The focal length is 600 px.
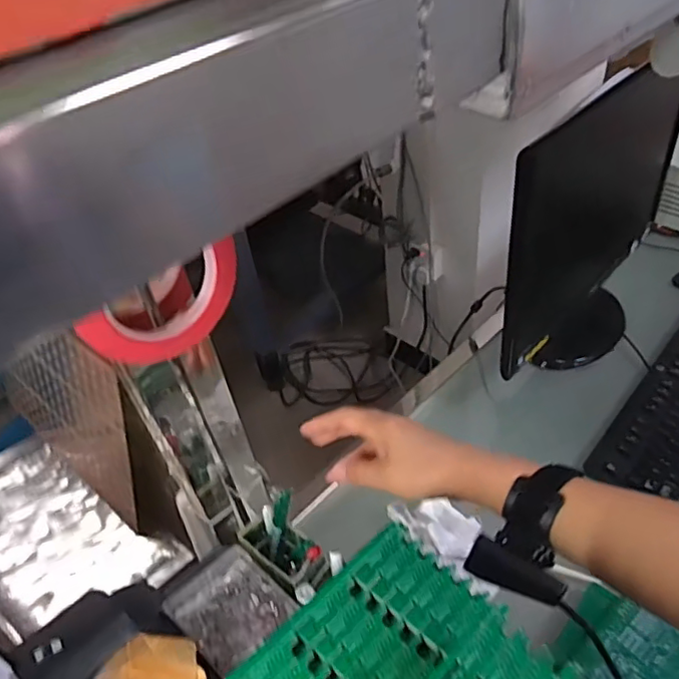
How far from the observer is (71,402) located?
51.81 inches

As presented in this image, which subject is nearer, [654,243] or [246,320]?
[654,243]

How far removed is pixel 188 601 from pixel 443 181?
3.905ft

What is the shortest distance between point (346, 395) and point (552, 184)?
1264mm

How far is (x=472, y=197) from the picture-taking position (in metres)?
1.450

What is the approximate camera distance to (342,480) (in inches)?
18.81

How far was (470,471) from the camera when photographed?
0.413m

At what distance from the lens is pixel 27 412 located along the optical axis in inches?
59.75

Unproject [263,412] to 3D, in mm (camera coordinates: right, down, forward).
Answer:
(-225, 227, 1868)

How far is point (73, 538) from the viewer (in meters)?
1.272

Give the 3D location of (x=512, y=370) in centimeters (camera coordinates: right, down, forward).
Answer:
(22.8, 4.0, 77.0)

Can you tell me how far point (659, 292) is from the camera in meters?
0.976

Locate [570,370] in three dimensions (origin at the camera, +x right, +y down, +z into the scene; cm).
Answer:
(36.9, 4.8, 92.3)

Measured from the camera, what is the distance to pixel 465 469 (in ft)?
1.361

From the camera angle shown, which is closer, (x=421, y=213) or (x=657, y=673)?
(x=657, y=673)

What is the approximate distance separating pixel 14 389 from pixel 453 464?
1.362 m

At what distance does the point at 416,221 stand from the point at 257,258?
0.481m

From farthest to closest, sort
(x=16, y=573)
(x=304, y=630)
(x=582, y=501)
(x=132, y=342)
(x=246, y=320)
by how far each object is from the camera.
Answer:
(x=246, y=320) → (x=16, y=573) → (x=132, y=342) → (x=582, y=501) → (x=304, y=630)

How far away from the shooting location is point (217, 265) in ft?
1.458

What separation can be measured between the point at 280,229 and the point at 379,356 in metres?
0.502

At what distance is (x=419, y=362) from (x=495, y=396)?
2.793 feet

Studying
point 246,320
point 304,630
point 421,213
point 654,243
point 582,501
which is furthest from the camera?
point 246,320

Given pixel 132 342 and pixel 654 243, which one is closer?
pixel 132 342
